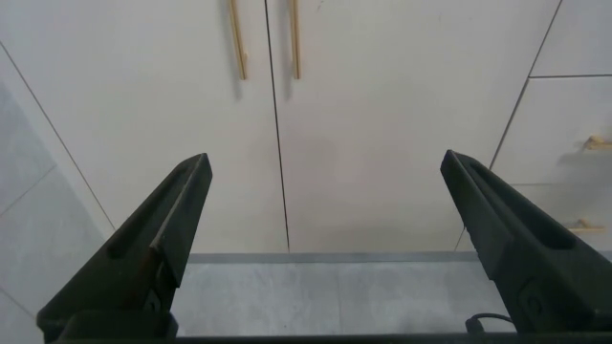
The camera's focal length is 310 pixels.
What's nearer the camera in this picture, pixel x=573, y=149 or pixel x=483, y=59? I'd say pixel x=483, y=59.
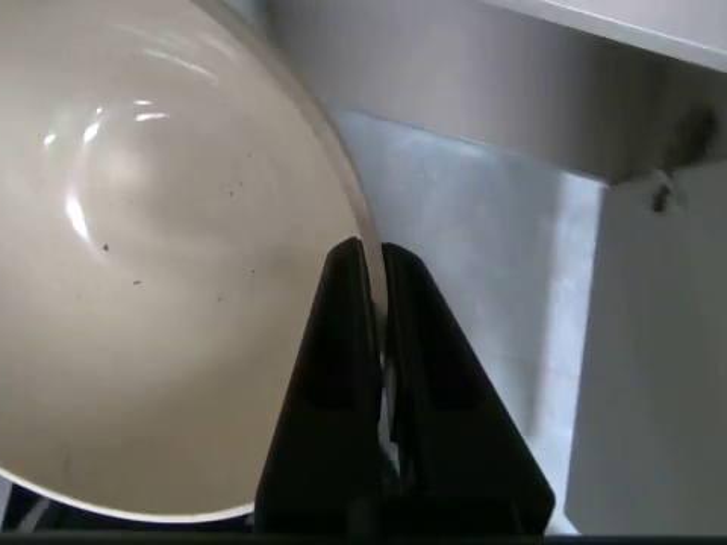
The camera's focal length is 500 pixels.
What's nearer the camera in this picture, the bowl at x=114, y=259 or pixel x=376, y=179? I'd say the bowl at x=114, y=259.
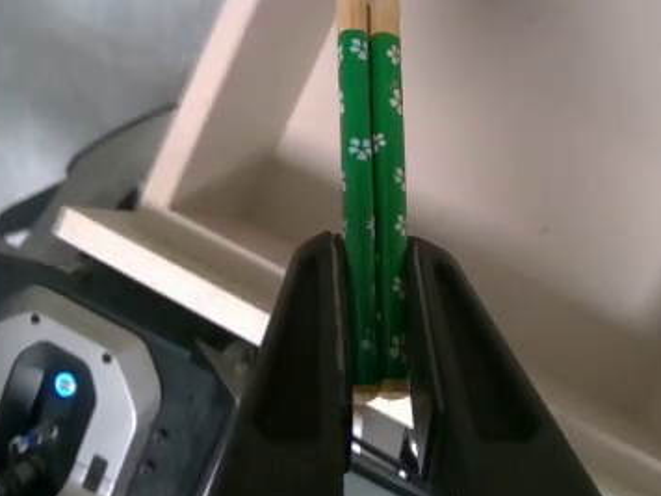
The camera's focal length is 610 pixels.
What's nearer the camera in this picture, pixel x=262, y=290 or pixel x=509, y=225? I'd say pixel x=262, y=290.
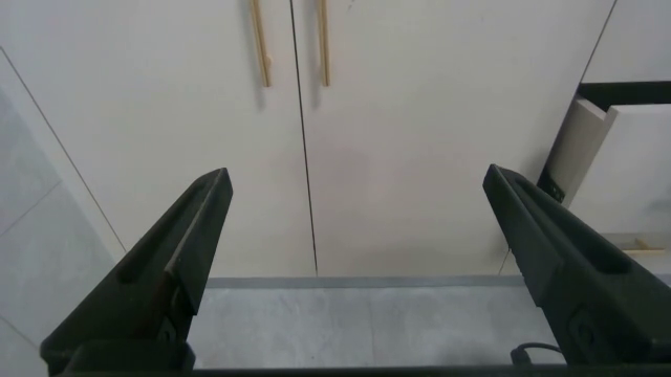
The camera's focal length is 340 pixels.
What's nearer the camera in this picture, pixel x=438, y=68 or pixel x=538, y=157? I'd say pixel x=438, y=68.
